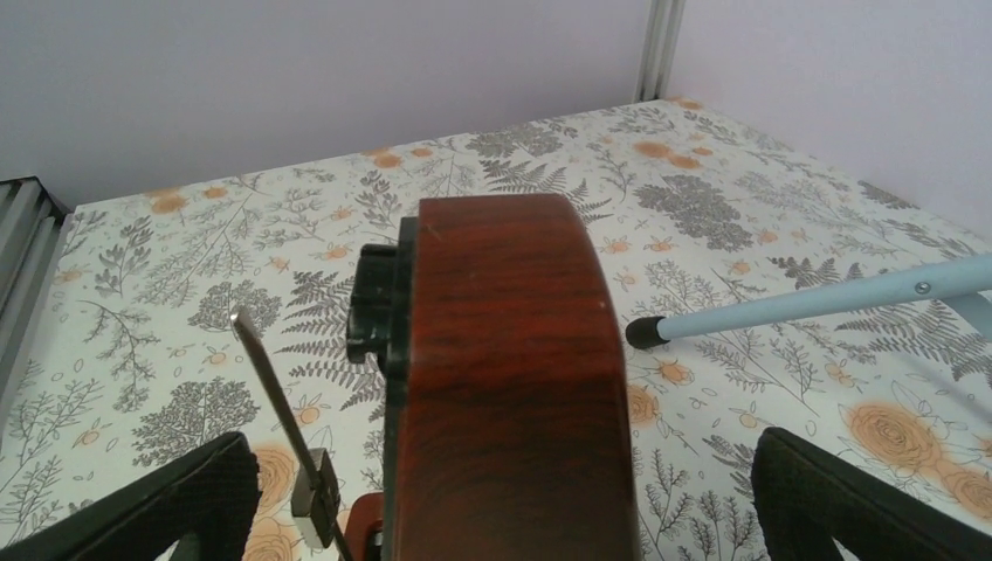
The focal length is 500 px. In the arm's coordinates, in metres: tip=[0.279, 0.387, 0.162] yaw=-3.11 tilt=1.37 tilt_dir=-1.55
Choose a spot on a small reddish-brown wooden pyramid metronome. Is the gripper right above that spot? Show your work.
Small reddish-brown wooden pyramid metronome: pixel (504, 327)
Going straight down, the gripper lands at: (508, 463)
Offset right in the image ≈ -0.001 m
Offset up in the image ≈ -0.014 m (as if seen from straight overhead; perspective puts the point's pixel above the landing spot)
Image right, in the arm's axes = (cos(yaw), sin(yaw)) = (cos(-3.11), sin(-3.11)) = (-1.000, -0.032)
Image up, in the arm's axes = (-sin(yaw), cos(yaw)) = (0.032, -1.000)
Move = offset right * image right + offset up * image up = -0.001 * (-1.000, -0.032) + (-0.014) * (0.032, -1.000) = (0.001, 0.014) m
Target = tip + move = (0.279, 0.387) + (0.001, 0.014) = (0.280, 0.401) m
Length of the move = sqrt(0.001^2 + 0.014^2) = 0.014 m
Lined up (within 0.02 m)? 0.014 < 0.02, so yes
